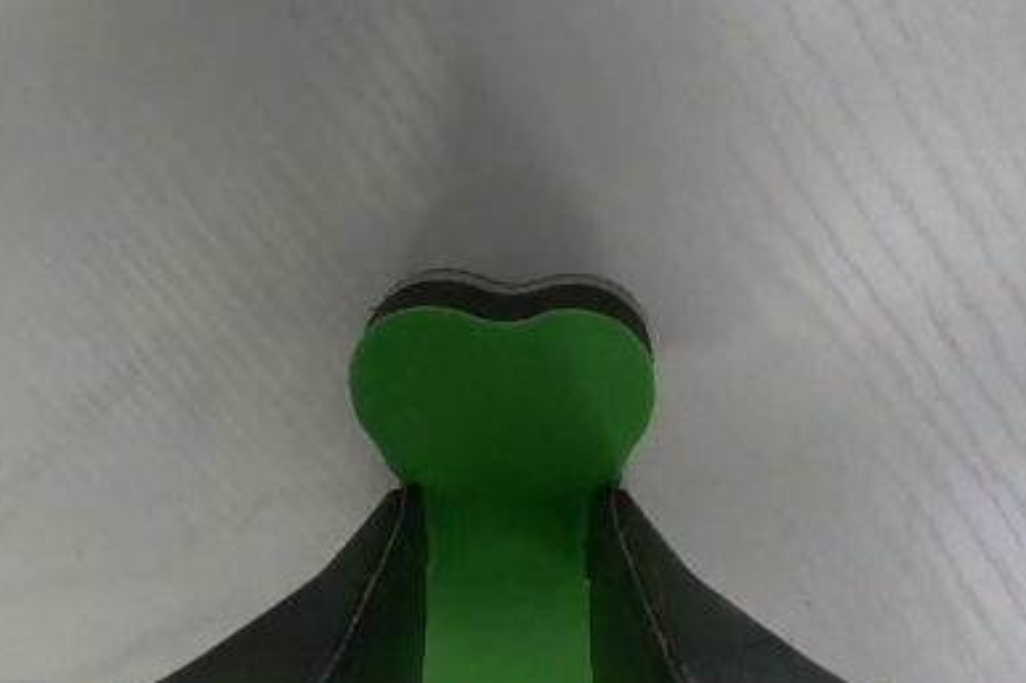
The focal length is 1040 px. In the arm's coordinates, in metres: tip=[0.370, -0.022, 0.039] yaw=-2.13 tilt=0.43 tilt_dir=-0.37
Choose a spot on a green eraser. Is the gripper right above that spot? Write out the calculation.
Green eraser: at (501, 407)
Spot straight below the gripper: (506, 516)
Offset right in the image ≈ 0.000 m
Offset up in the image ≈ 0.017 m
Image right, in the arm's axes = (cos(yaw), sin(yaw)) = (cos(-2.13), sin(-2.13)) = (-0.531, -0.848)
Image up, in the arm's axes = (-sin(yaw), cos(yaw)) = (0.848, -0.531)
Move = offset right × image right + offset up × image up = 0.000 × (-0.531, -0.848) + 0.017 × (0.848, -0.531) = (0.014, -0.009) m
Goal = tip + move = (0.370, -0.022) + (0.014, -0.009) = (0.384, -0.031) m
Length of the move = √(0.014² + (-0.009)²) = 0.017 m
Lined up (within 0.02 m)? 0.017 < 0.02, so yes
